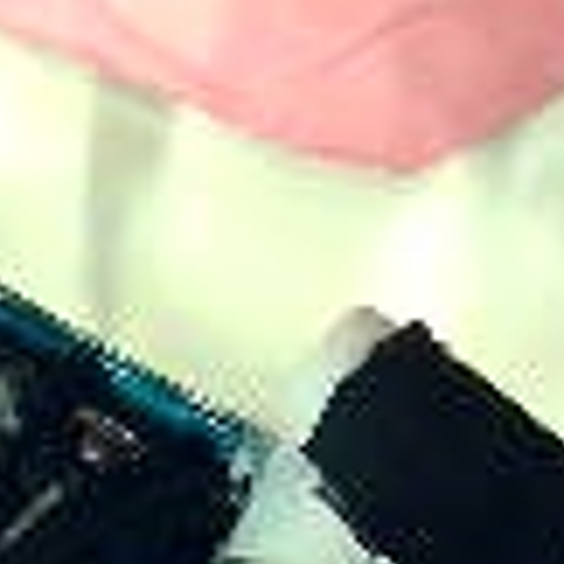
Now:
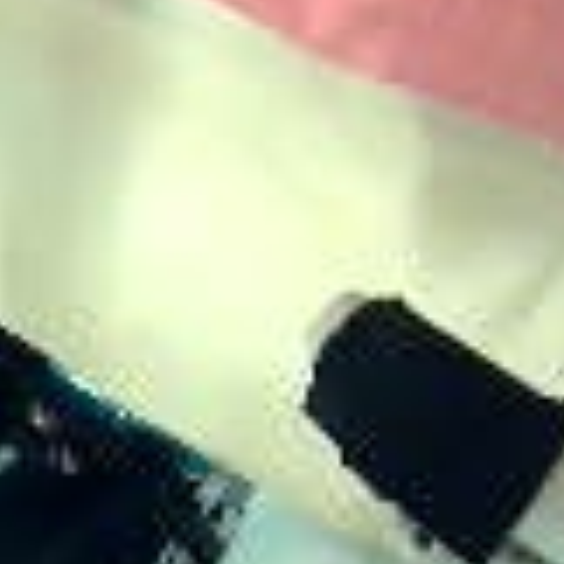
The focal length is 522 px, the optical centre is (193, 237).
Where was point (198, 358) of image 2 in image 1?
[216, 331]
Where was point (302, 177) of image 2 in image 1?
[265, 208]
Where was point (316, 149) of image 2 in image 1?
[271, 192]
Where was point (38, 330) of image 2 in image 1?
[106, 328]
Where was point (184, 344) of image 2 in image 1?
[206, 322]
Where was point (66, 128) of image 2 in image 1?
[132, 189]
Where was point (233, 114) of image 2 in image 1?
[226, 177]
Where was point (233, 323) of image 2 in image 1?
[235, 302]
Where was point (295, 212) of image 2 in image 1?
[264, 228]
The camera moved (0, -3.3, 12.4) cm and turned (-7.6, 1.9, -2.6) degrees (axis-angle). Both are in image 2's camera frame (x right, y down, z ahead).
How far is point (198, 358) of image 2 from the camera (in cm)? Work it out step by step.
Match in image 1: (216, 331)
Lens distortion: small
Corrected for the turn = (216, 331) rotated by (7.6, -1.9, 2.6) degrees = (196, 261)
Shift in y = 261 - 358 = -97 px
Pixels from centre = 261 - 237 = 24 px
Depth = (focal length · move down - pixels from centre · move ahead) / shift = (522 · (-3.3) - 24 · 12.4) / (-97) = (-1722.6 - 297.6) / (-97) = -2020.2 / (-97) = 20.8 cm
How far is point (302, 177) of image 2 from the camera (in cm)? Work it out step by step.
Match in image 1: (265, 208)
Lens distortion: small
Corrected for the turn = (265, 208) rotated by (7.6, -1.9, 2.6) degrees = (251, 141)
Shift in x = 251 - 302 = -51 px
Pixels from centre = 251 - 193 = 58 px
Depth = (focal length · move right - pixels from centre · move ahead) / shift = (522 · 0 - 58 · 12.4) / (-51) = (0 - 719.2) / (-51) = -719.2 / (-51) = 14.1 cm
